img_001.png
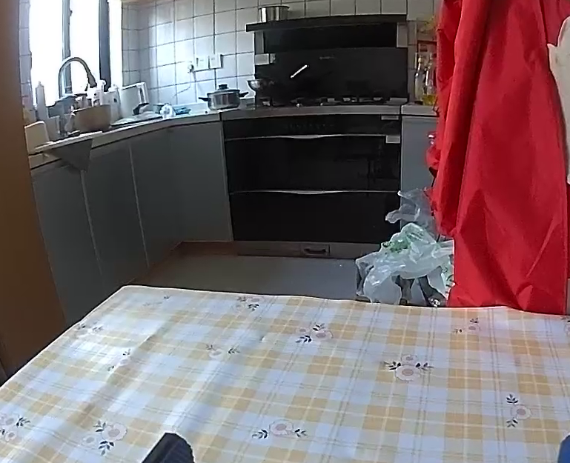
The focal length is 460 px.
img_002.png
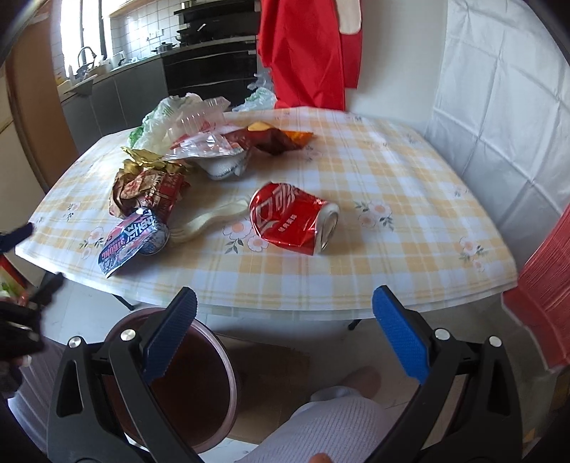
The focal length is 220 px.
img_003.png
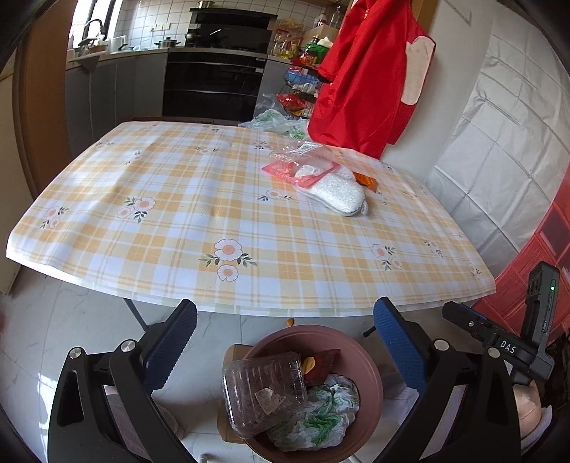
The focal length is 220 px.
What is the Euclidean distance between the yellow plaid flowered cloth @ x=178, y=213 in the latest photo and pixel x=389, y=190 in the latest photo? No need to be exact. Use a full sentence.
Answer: The real-world distance between the yellow plaid flowered cloth @ x=178, y=213 in the latest photo and pixel x=389, y=190 in the latest photo is approximately 0.6 meters.
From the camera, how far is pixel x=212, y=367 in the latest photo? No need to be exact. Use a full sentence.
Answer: The distance between the lens and pixel x=212, y=367 in the latest photo is 0.6 meters.
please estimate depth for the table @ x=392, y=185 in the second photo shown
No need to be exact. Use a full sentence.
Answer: Relative to the camera, the table @ x=392, y=185 in the second photo shown sits at a depth of 0.4 meters.
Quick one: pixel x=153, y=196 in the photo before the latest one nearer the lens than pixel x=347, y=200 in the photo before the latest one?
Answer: yep
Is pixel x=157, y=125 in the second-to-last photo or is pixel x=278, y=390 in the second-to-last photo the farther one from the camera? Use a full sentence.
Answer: Comparing pixel x=157, y=125 in the second-to-last photo with pixel x=278, y=390 in the second-to-last photo, the object at greater depth is pixel x=278, y=390 in the second-to-last photo.
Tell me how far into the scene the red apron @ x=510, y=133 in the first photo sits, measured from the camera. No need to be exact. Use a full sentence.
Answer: In camera coordinates, the red apron @ x=510, y=133 in the first photo has a depth of 0.7 meters.
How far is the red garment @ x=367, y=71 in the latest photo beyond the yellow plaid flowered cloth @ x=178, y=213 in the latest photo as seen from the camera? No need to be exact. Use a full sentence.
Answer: How much farther the red garment @ x=367, y=71 in the latest photo is than the yellow plaid flowered cloth @ x=178, y=213 in the latest photo from the camera: 0.2 meters.
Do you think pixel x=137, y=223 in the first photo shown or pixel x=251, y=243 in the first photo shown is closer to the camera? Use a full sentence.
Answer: Of pixel x=251, y=243 in the first photo shown and pixel x=137, y=223 in the first photo shown, the one nearer the lens is pixel x=137, y=223 in the first photo shown.
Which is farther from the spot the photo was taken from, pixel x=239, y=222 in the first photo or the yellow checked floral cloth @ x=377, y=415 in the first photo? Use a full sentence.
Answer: Of pixel x=239, y=222 in the first photo and the yellow checked floral cloth @ x=377, y=415 in the first photo, the more distant from the viewpoint is pixel x=239, y=222 in the first photo.
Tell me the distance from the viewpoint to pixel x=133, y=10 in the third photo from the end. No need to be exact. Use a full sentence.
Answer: Pixel x=133, y=10 in the third photo from the end sits 2.8 meters from the camera.
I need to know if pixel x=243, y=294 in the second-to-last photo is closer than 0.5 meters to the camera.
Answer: yep
